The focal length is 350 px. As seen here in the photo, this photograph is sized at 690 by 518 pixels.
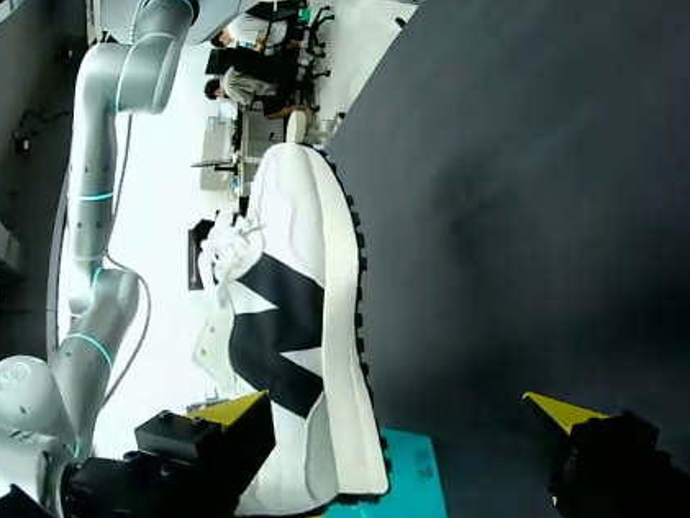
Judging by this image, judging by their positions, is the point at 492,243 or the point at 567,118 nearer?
the point at 567,118

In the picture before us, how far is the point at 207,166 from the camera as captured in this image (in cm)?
332.7

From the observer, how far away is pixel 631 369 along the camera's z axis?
20.3 cm

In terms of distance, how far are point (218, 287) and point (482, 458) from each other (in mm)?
380

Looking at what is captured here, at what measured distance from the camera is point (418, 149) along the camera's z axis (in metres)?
0.49

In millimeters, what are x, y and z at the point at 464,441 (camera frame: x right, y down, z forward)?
(155, 249, 402)

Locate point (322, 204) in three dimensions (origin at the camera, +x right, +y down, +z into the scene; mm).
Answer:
(-16, -37, 236)

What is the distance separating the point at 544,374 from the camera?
29.1 centimetres

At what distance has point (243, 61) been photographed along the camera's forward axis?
318.8cm

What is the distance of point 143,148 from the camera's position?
3.27m

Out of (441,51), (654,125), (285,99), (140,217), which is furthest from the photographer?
(285,99)

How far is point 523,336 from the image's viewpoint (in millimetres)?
320

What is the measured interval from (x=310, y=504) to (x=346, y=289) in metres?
0.15

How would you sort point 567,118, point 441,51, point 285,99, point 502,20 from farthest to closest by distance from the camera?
point 285,99 > point 441,51 > point 502,20 > point 567,118

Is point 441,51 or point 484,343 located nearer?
point 484,343

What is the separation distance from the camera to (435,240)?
45.8 cm

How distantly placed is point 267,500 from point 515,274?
31.3cm

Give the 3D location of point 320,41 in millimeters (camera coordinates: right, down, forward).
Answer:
(-367, -2476, 3411)

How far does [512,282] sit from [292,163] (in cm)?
25.1

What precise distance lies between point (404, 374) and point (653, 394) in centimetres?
40.0

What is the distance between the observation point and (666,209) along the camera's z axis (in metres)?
0.18

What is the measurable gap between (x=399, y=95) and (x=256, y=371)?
0.49m
